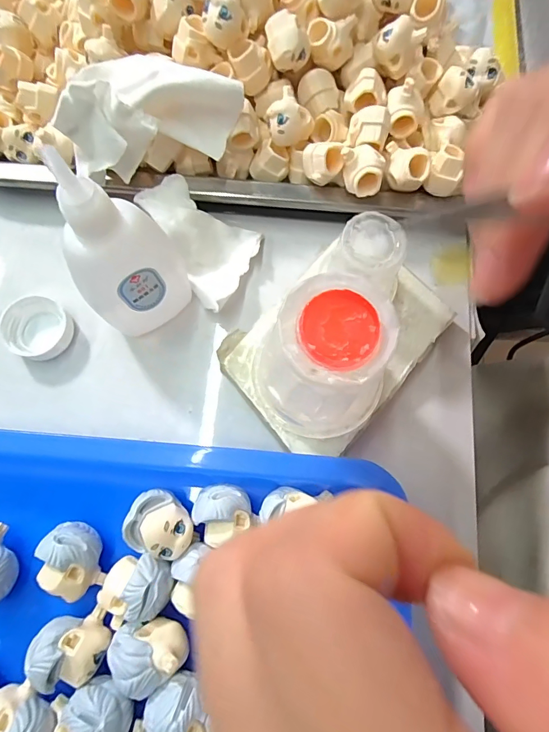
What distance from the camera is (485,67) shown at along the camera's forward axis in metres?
0.205

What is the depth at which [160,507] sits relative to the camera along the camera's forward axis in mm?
162

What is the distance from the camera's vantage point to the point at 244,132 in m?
0.197

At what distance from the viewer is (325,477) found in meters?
0.160

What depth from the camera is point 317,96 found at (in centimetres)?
20.4

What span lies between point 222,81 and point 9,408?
0.584ft

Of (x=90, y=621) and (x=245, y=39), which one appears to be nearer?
(x=90, y=621)

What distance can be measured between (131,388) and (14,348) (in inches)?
2.24

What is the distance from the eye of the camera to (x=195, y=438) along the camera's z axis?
0.621 ft

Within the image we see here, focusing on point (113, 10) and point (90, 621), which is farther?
point (113, 10)

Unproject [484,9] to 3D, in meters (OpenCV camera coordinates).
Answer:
(0.136, -0.231, 0.261)

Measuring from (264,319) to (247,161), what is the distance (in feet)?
0.296

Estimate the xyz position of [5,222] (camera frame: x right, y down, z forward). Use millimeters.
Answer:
(-146, -78, 220)

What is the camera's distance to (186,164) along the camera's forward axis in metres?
0.213

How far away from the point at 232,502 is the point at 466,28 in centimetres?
31.6

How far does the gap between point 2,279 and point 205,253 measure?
10.8 centimetres

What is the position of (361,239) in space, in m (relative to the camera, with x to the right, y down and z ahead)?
(0.037, -0.054, 0.172)

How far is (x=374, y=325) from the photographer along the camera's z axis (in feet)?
0.440

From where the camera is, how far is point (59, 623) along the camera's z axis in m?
0.152

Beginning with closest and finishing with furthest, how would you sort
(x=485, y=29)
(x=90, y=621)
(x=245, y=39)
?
(x=90, y=621) < (x=245, y=39) < (x=485, y=29)

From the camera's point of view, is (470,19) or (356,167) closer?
(356,167)

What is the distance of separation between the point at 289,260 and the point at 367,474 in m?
0.117

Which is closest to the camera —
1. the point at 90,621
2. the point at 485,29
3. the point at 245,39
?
the point at 90,621
